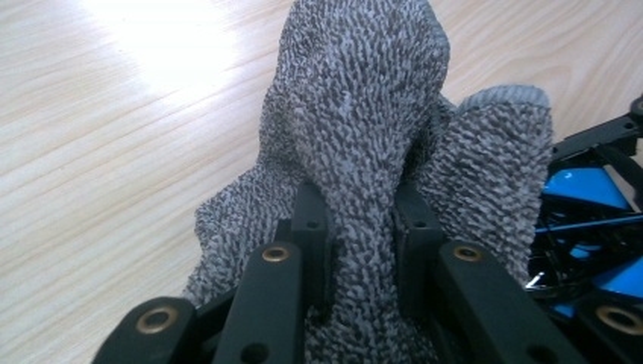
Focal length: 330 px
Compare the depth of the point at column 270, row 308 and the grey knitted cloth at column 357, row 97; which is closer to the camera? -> point at column 270, row 308
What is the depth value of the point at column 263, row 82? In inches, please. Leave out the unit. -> 7.5
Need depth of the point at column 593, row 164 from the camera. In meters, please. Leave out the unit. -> 0.139
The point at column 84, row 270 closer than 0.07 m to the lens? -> no
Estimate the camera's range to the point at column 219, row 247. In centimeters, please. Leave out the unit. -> 9.4
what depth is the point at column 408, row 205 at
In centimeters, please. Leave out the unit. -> 8.3
